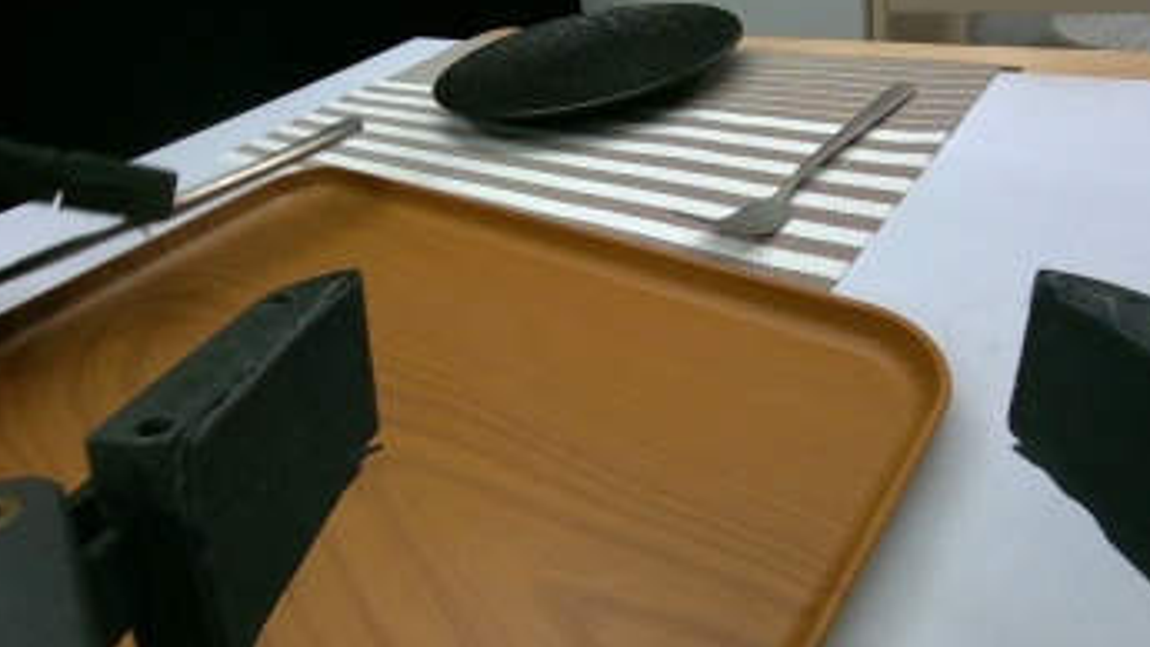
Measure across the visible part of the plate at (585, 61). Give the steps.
Actual size ≈ 20.2 cm
Edge pixels: (439, 98), (740, 23)
Apparent size = √((740 - 439)² + (98 - 23)²) = 310 px
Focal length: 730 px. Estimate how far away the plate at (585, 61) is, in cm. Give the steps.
Distance = focal length · actual size / apparent size = 730 · 20.2 / 310 = 47.6 cm
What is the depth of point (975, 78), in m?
0.386
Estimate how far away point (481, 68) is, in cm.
51.5
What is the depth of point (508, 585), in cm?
17.8
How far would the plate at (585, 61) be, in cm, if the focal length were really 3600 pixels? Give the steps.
Distance = focal length · actual size / apparent size = 3600 · 20.2 / 310 = 234.6 cm
